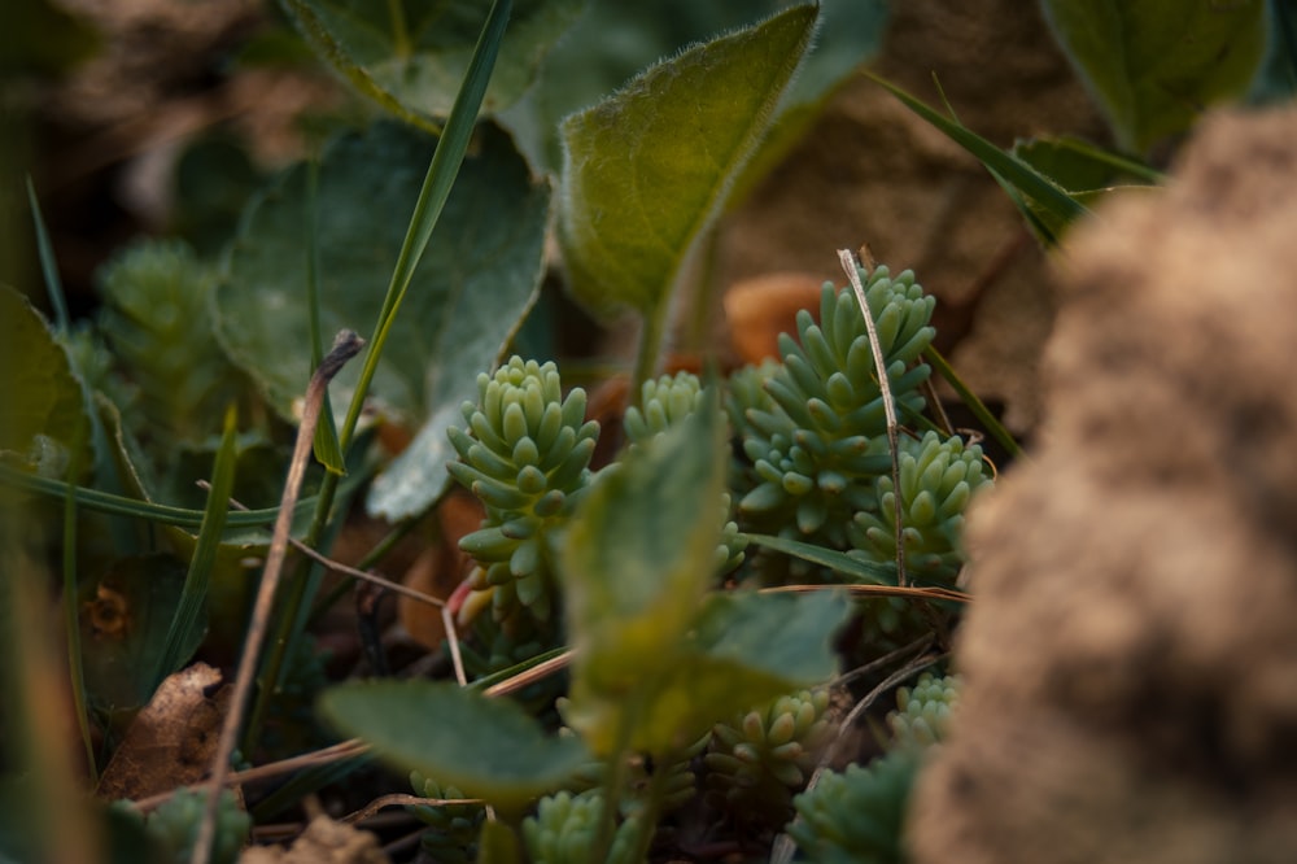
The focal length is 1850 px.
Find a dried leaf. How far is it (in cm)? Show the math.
Pixel: (169, 737)
Opposite edges: (116, 799), (219, 672)
Size in pixels = sqrt((219 - 116)^2 + (799 - 672)^2) = 164 px
Real size ≈ 1.5 cm
Distance from the camera = focal length * real size / size in pixels = 1850 * 1.5 / 164 = 16.9 cm
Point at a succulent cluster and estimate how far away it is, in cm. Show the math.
Pixel: (832, 408)
Opposite edges: (772, 529), (904, 273)
Size in pixels = sqrt((904 - 772)^2 + (529 - 273)^2) = 288 px
Real size ≈ 2.7 cm
Distance from the camera = focal length * real size / size in pixels = 1850 * 2.7 / 288 = 17.3 cm
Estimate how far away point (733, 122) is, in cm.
18.5
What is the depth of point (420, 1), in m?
0.212
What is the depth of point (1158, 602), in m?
0.116
